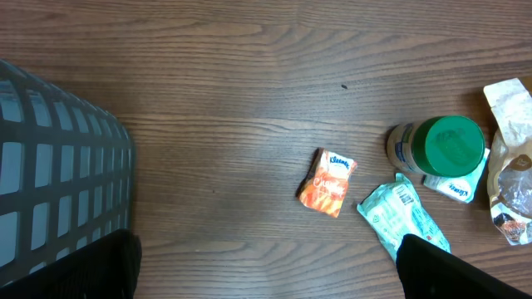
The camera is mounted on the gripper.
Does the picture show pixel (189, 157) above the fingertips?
yes

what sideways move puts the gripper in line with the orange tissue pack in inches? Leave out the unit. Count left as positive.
-3

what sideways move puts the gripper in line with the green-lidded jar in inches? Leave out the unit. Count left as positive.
-7

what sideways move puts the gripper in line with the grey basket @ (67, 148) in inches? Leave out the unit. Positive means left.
+6

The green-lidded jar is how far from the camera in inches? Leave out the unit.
11

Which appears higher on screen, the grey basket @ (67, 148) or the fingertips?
the grey basket @ (67, 148)

